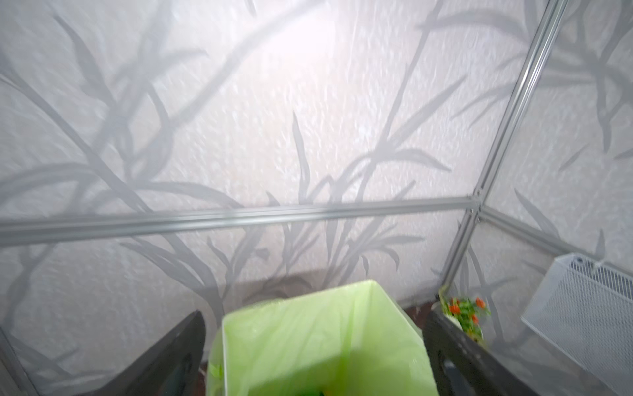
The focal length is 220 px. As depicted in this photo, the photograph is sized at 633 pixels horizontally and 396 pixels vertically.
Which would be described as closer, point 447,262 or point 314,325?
point 314,325

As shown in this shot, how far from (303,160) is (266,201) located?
0.405ft

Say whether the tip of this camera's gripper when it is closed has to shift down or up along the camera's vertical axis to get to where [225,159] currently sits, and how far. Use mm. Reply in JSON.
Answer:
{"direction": "up", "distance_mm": 121}

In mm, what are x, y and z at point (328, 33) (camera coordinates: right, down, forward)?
(25, -289, 419)

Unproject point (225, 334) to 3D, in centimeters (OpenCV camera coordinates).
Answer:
(-13.3, 18.8, 32.6)

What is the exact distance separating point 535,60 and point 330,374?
0.904 m

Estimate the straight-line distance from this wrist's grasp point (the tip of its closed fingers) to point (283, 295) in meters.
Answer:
0.589

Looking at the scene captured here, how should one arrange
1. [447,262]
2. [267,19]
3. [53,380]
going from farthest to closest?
[447,262] > [53,380] > [267,19]

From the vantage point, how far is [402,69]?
497 mm

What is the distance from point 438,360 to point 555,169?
760 millimetres

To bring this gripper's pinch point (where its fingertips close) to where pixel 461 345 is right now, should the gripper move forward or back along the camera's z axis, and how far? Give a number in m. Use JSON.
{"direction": "back", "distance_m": 0.022}

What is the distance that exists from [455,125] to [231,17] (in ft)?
1.925

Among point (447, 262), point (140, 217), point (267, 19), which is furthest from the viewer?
point (447, 262)

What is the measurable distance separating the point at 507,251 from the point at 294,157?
708mm

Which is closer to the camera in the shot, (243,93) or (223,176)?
(243,93)

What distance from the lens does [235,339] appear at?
34.2 cm

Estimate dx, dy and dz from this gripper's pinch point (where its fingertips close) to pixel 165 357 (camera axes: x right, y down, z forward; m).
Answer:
(-0.046, -0.004, -0.025)

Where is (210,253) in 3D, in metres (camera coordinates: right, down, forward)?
(-0.241, 0.122, 0.511)

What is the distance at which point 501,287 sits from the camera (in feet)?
2.309

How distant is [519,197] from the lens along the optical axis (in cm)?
64.3

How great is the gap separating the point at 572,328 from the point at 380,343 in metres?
0.461

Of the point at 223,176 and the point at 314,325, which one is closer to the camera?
the point at 314,325

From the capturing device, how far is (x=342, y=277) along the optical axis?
2.278 ft

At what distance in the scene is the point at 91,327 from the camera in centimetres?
47.8

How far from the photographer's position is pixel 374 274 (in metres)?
0.743

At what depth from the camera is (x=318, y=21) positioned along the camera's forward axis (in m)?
0.406

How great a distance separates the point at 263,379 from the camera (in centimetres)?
41.3
